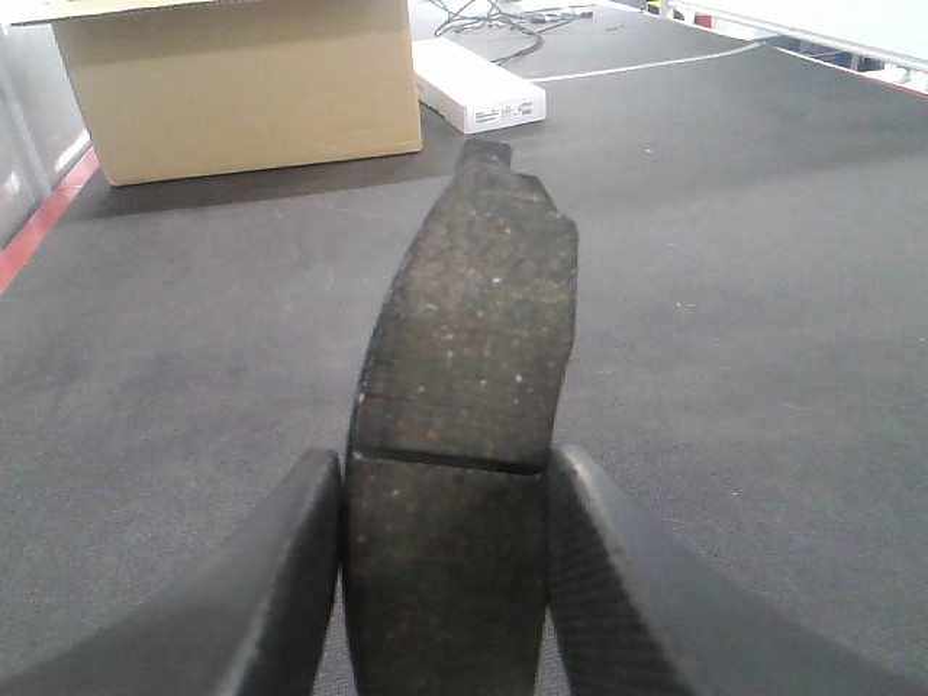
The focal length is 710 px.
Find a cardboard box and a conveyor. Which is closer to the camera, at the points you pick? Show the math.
Cardboard box: pixel (247, 79), depth ≈ 94.4 cm
Conveyor: pixel (754, 289), depth ≈ 62.5 cm
Comparison: 62.5 < 94.4
Answer: conveyor
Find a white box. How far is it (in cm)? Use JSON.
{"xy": [479, 89], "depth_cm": 112.9}
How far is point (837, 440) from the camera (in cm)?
45.7
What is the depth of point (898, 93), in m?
1.067
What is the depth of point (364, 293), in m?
0.680
